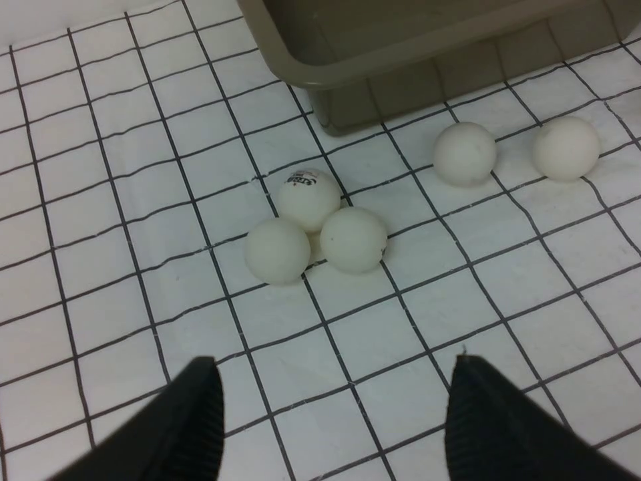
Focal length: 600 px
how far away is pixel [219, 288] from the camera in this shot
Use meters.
I'd say 0.369 meters.
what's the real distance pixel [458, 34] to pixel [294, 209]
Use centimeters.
roughly 13.6 centimeters
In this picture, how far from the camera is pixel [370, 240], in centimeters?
Its depth is about 34.4 centimeters.
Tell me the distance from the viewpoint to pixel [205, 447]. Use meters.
Estimated at 0.103 meters.
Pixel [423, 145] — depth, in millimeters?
Around 416 millimeters.
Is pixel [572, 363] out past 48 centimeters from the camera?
no
